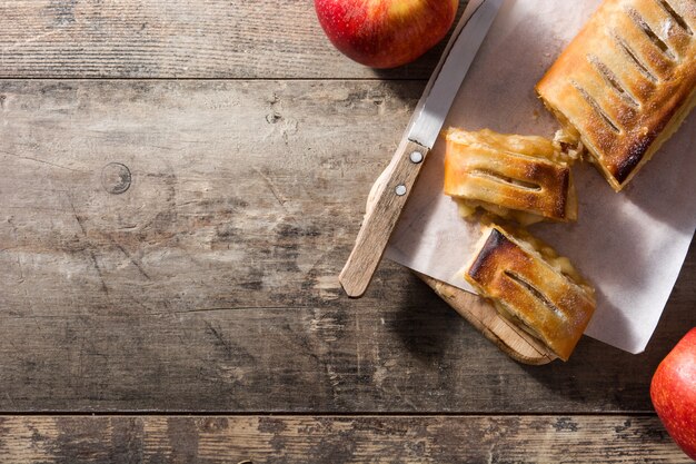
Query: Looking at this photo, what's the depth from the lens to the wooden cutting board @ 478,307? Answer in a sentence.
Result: The camera is 660 mm from the wooden cutting board @ 478,307.
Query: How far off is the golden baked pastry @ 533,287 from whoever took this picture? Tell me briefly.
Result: Somewhere near 632 mm.
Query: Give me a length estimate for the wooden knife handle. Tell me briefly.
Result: 102 mm or so.
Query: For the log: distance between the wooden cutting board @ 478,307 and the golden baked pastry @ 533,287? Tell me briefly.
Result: Roughly 43 mm in a straight line.
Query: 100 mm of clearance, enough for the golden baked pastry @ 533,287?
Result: yes
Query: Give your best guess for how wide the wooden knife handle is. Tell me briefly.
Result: About 20 mm across.
